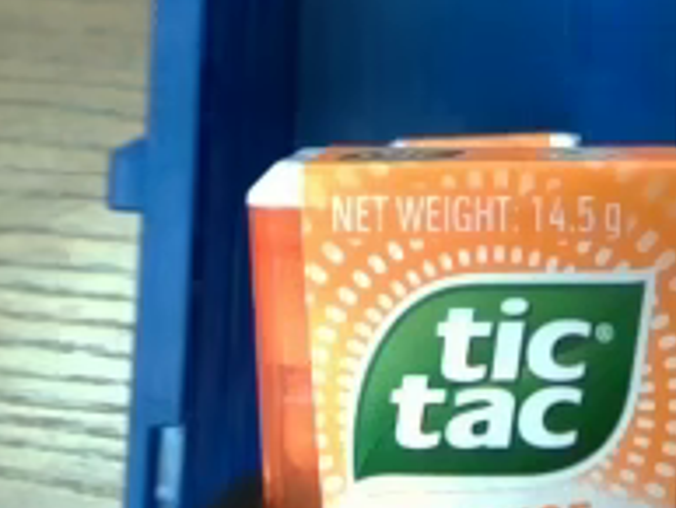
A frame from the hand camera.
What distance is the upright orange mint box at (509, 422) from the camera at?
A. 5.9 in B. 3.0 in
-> B.
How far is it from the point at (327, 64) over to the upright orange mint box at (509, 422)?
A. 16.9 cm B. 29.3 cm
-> A.
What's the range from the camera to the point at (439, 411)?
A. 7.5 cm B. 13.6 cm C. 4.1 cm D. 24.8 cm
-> A.
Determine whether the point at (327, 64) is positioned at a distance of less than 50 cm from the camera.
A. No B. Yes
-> B.
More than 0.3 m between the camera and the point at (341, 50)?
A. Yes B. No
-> B.
